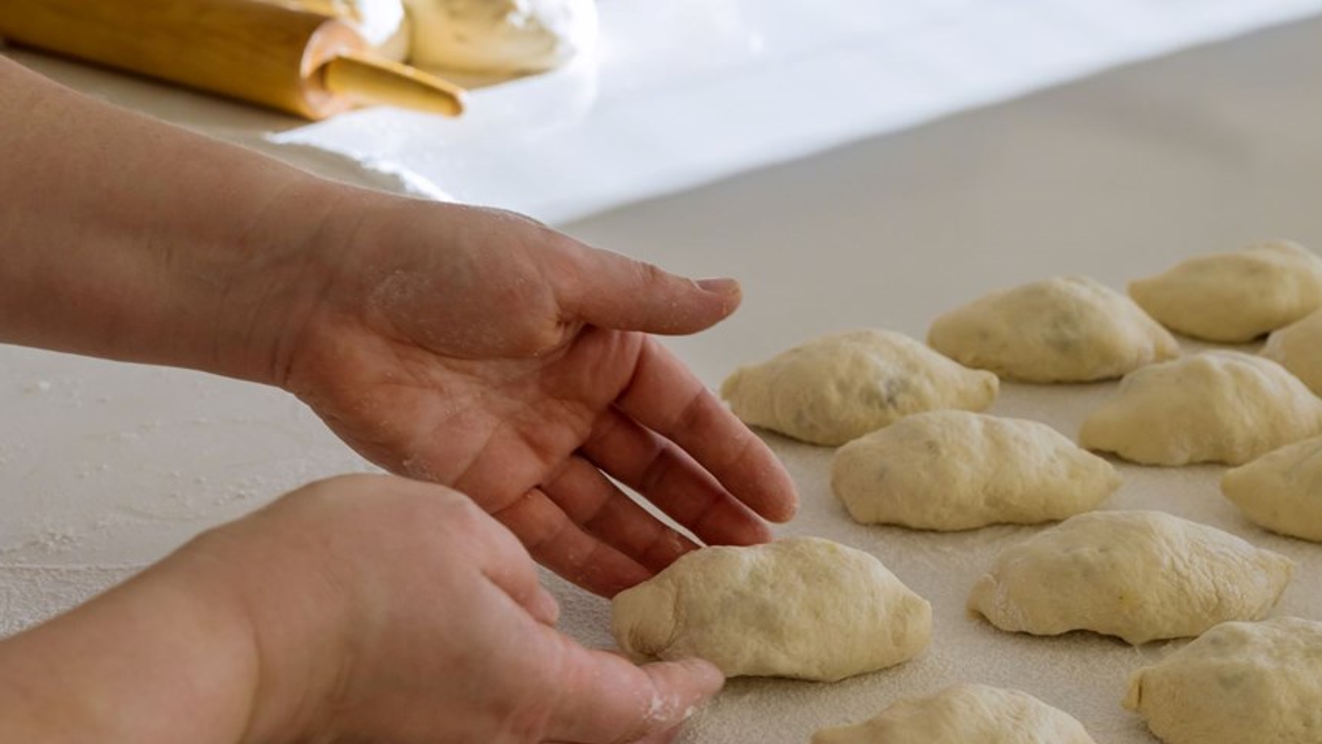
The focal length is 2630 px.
**From the camera, how far is the raw dough bun at column 1129, row 578 in centimetres?**
Roughly 82.9 centimeters.

**Along the viewing direction, how far away is point column 812, row 292 in centimetres?**
Roughly 109.5 centimeters.

**Which one is less deep in the scene, point column 747, row 651 or point column 191, row 478?**
Point column 747, row 651.

